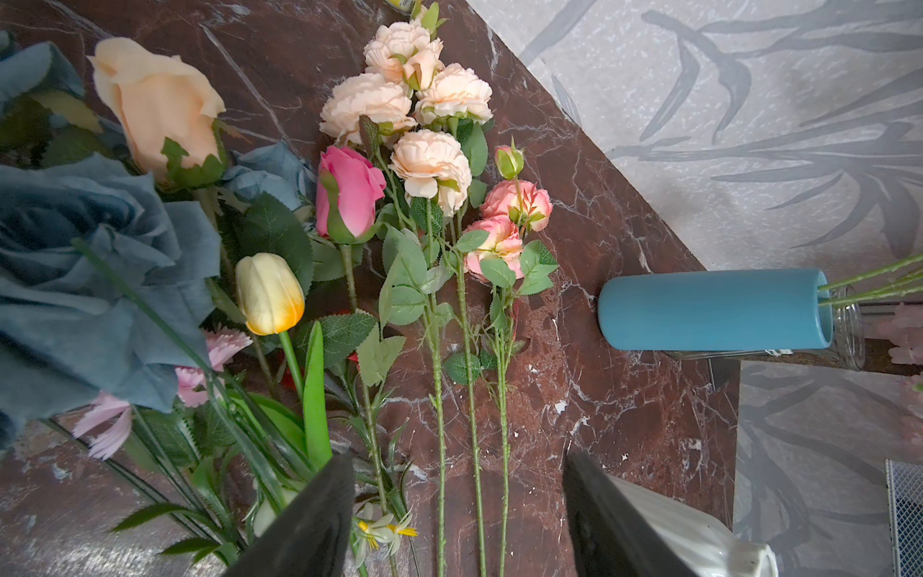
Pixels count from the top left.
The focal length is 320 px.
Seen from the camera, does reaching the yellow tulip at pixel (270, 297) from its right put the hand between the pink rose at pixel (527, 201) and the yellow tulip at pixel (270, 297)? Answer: yes
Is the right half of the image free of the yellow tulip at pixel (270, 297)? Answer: yes
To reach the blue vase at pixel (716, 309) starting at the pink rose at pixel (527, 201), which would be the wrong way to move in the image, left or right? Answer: left
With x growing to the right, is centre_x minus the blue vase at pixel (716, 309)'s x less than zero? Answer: yes
